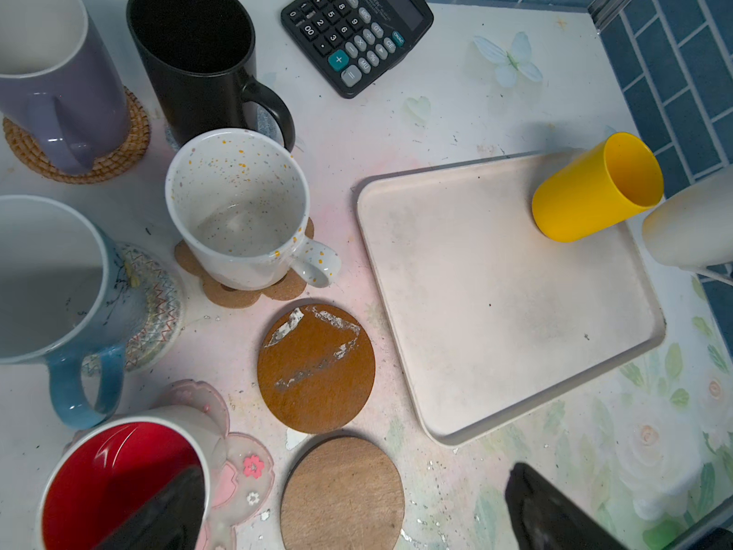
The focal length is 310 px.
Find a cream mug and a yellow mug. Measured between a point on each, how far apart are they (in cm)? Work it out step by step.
Cream mug: at (238, 196), depth ≈ 27.9 cm
Yellow mug: at (609, 184), depth ≈ 30.7 cm
Offset in the image plane ≈ 35.9 cm
Depth offset = 30.7 - 27.9 = 2.8 cm
Straight-line distance = √(offset in the image plane² + depth offset²) = √(35.9² + 2.8²) = 36.0 cm
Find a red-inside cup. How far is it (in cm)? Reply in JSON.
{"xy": [124, 464], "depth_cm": 23.0}
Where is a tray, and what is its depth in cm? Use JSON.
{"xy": [517, 313], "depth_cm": 36.9}
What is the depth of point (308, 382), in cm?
28.1
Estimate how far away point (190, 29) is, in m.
0.246
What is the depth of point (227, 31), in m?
0.246
